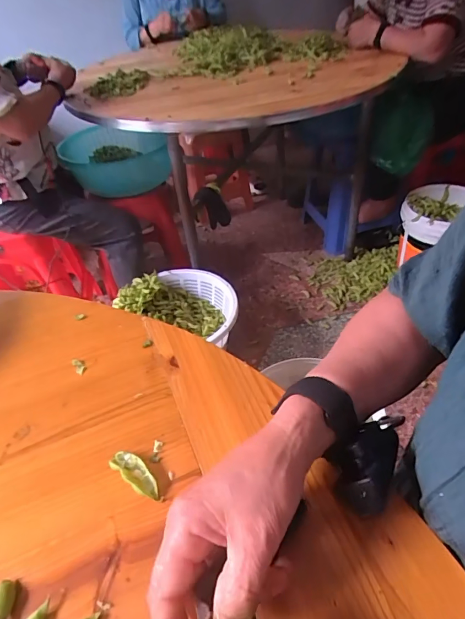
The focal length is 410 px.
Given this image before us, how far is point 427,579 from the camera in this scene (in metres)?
0.259

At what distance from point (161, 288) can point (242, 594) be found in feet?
3.967

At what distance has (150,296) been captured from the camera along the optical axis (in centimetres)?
132.7

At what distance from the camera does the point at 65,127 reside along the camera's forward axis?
1.443m

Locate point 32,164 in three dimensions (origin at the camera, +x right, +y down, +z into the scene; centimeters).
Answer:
(-57.6, -41.7, 120.8)

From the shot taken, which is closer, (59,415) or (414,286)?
(414,286)

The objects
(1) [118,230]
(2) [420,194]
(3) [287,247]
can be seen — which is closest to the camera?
(1) [118,230]

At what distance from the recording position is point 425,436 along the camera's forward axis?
0.271m

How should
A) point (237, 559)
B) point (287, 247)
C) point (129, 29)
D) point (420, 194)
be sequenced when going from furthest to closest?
point (129, 29) → point (287, 247) → point (420, 194) → point (237, 559)

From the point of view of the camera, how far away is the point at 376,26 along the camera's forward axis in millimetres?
1715

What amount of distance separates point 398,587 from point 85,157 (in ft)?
5.601

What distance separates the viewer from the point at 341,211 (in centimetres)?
187.8

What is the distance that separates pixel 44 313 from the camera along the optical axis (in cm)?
50.5

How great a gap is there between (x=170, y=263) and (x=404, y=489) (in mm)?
1857

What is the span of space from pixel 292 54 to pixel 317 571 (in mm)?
2032

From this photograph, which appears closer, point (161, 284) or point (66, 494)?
point (66, 494)

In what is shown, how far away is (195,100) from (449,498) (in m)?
1.305

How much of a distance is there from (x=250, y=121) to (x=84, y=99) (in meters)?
0.566

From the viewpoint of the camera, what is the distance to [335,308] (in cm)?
158.1

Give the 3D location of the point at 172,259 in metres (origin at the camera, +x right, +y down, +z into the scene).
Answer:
(-0.299, -0.250, 2.070)

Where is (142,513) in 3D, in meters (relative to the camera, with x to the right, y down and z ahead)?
(-0.069, 0.157, 0.309)

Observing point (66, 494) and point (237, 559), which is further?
point (66, 494)

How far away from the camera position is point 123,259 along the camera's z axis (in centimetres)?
137.8
